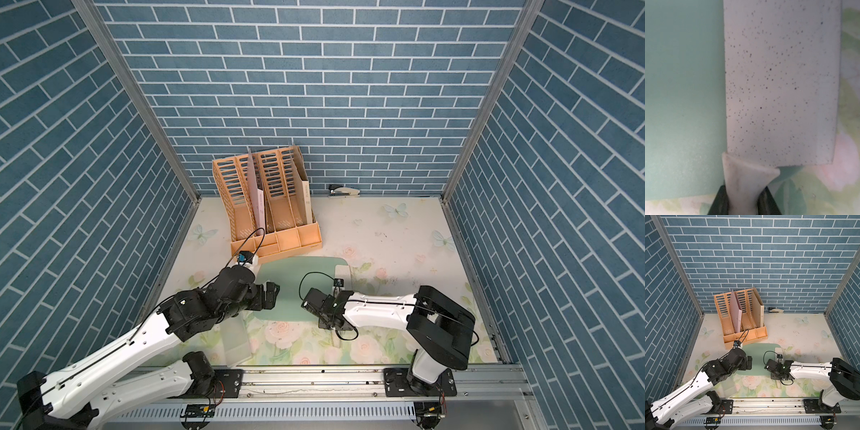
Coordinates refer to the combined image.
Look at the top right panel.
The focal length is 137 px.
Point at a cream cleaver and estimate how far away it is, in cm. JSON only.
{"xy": [781, 81], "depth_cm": 8.5}
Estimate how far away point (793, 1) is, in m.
0.081
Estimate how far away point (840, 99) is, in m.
0.089
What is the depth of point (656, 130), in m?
0.097
